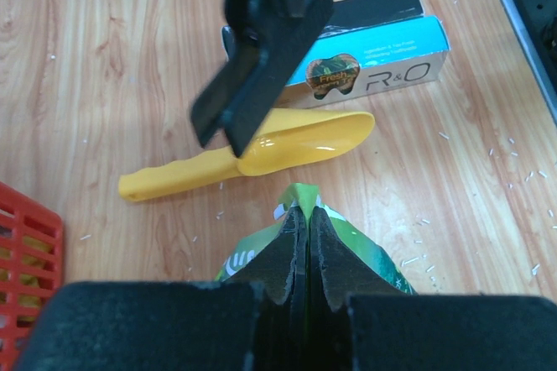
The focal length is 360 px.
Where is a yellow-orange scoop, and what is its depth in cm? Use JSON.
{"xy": [304, 136], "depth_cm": 30.5}
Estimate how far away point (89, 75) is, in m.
0.388
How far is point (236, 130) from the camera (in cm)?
12.5
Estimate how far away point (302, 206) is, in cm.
13.7
